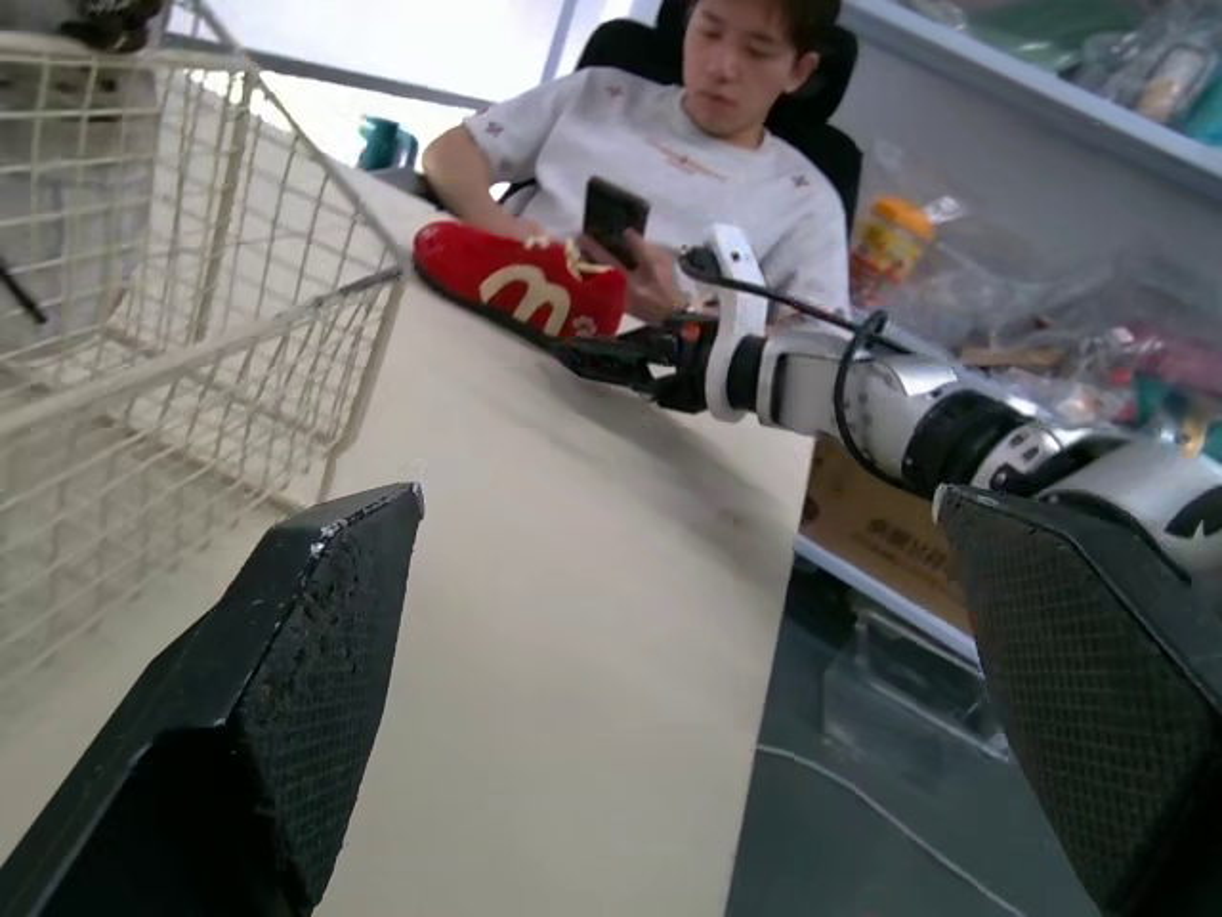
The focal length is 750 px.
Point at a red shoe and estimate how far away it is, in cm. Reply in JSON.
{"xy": [537, 287], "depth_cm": 52.8}
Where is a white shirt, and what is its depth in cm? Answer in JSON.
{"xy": [604, 123], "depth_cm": 109.1}
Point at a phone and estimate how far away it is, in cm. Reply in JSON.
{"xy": [617, 211], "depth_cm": 81.5}
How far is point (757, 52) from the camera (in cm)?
99.4
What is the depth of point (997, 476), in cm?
34.7
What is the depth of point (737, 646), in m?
0.348
